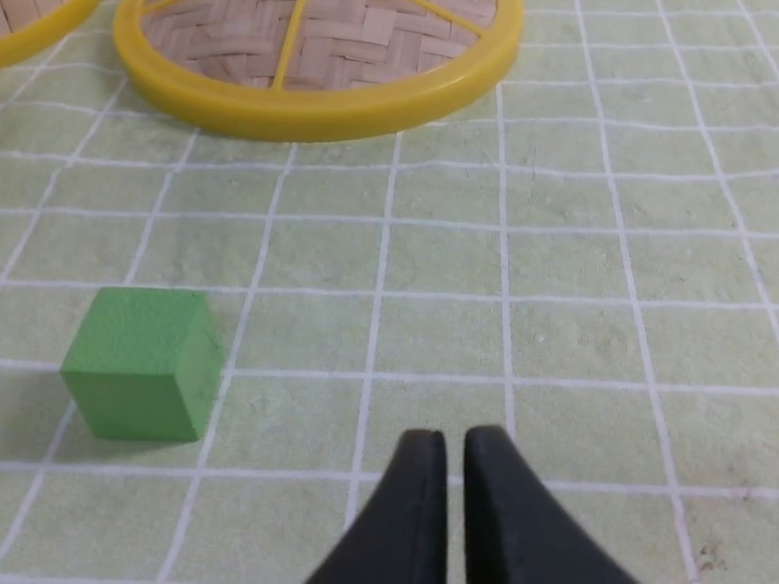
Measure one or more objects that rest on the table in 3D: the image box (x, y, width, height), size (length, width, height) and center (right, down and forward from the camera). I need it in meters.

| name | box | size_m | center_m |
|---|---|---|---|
| green block | [61, 288, 163, 154] | [0.036, 0.033, 0.035] | [-0.074, 0.025, 0.257] |

